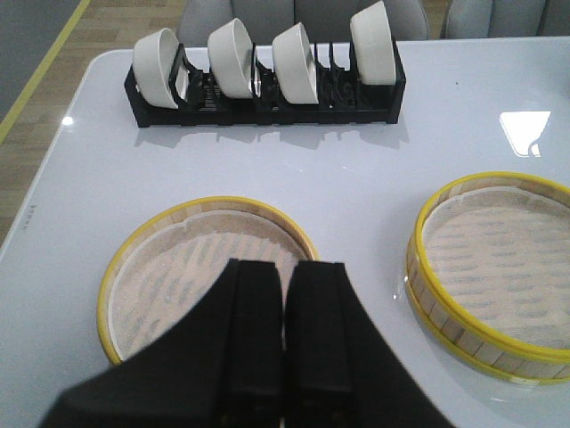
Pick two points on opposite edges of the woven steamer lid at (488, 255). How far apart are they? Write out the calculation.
Real size ≈ 22.1 cm
Edge pixels: (488, 173), (488, 372)
Size in pixels = 372 - 173 = 199 px
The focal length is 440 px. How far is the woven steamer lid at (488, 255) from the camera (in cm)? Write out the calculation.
Depth = focal length * real size / size in pixels = 440 * 22.1 / 199 = 48.9 cm
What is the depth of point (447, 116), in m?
0.686
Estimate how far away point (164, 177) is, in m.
0.614
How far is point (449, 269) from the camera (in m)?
0.471
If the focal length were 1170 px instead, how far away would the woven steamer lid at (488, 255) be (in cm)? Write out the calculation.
Depth = focal length * real size / size in pixels = 1170 * 22.1 / 199 = 129.9 cm
